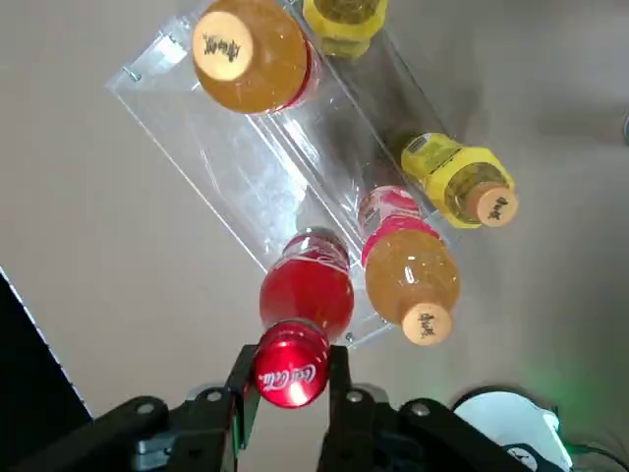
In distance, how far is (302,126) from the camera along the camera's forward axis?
0.466 m

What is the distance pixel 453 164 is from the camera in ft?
1.005

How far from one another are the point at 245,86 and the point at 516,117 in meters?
0.376

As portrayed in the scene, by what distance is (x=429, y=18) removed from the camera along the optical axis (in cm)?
41.6

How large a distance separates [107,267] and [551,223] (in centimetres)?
61.9

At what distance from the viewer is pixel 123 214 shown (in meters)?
0.526

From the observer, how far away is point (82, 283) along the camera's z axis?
571 millimetres

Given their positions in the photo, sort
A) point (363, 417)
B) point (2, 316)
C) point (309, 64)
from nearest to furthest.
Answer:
point (363, 417), point (309, 64), point (2, 316)

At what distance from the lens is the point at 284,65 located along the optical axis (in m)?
0.216

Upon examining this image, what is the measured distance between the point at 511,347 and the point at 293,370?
53.4 cm

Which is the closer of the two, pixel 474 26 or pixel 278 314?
pixel 278 314

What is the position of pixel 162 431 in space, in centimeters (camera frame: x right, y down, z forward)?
(-4.1, 5.1, 10.1)

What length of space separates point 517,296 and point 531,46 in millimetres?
317

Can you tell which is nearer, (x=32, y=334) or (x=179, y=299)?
(x=179, y=299)

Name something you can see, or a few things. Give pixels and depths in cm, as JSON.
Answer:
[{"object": "cola", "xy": [306, 295], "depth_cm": 17.6}]

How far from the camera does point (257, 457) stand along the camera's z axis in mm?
680

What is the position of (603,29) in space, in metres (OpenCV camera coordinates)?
(0.310, -0.229, 0.409)

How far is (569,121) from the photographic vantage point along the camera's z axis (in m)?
0.444
